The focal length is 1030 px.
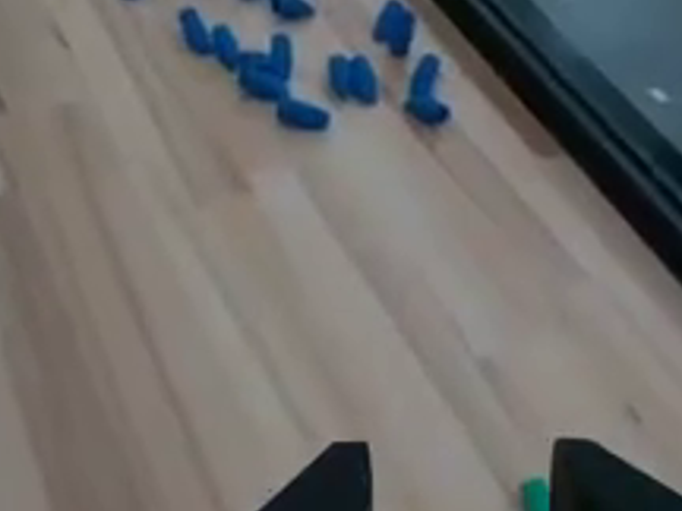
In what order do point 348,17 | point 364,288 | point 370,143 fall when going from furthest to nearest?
point 348,17, point 370,143, point 364,288

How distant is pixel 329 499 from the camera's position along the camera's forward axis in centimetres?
8.7

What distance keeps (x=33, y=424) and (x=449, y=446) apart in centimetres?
14.4

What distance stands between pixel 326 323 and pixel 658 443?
0.132m

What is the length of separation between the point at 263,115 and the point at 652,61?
1.816 metres

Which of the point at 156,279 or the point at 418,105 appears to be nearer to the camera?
the point at 156,279

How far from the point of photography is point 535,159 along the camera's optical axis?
1.596ft

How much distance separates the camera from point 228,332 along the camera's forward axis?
385mm

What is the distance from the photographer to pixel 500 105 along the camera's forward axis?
0.513m

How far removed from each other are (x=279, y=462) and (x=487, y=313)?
113 millimetres

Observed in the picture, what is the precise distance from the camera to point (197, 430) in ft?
1.153

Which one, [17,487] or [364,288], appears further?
[364,288]

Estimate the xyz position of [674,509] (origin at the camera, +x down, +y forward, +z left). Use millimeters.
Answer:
(21, 84, -28)

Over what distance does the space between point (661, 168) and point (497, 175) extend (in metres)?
0.074

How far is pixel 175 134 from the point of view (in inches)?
18.17

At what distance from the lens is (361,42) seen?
0.533 m

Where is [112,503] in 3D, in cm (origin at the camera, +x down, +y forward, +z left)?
(8.0, 32.7, 7.3)

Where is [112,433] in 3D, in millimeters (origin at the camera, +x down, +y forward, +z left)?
(61, 346, 77)

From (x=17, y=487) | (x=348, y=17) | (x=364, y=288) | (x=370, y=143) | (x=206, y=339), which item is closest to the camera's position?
(x=17, y=487)

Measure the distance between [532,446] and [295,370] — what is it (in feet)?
0.297

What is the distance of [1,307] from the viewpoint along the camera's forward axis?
0.378 meters

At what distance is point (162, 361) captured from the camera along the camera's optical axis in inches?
14.60

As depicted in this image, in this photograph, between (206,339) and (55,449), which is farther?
(206,339)
